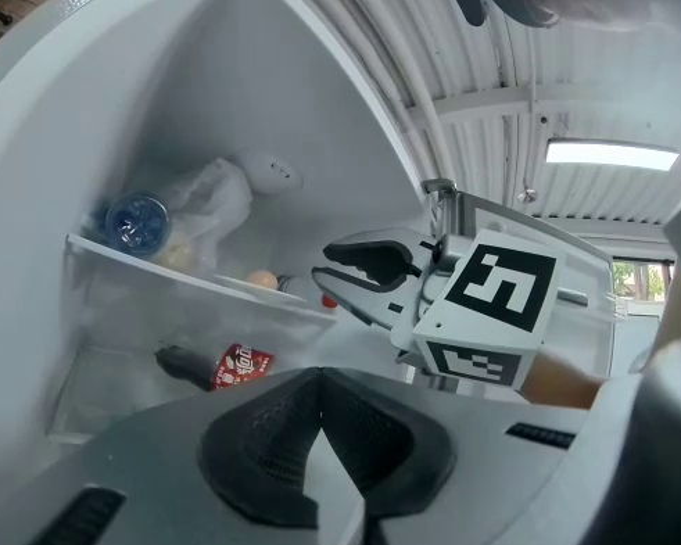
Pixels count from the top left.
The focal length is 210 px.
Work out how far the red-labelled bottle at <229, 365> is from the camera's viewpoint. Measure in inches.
~11.8 inches.
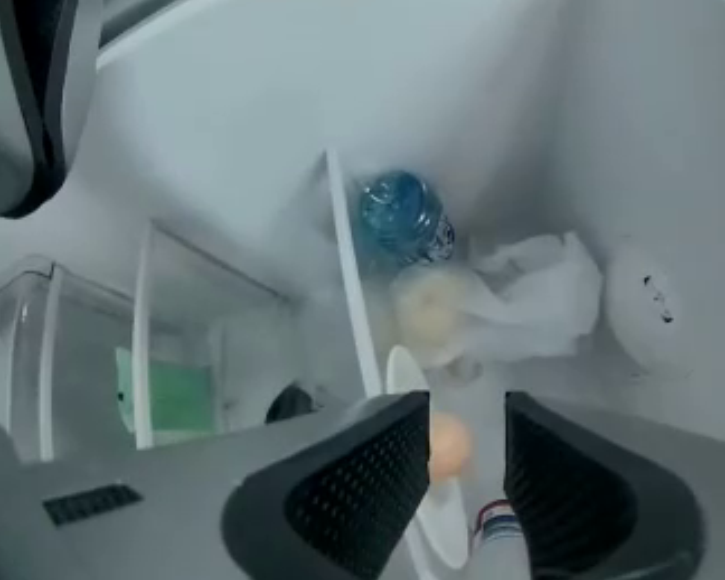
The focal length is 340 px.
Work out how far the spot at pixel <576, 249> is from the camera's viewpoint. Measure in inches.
~9.8 inches.
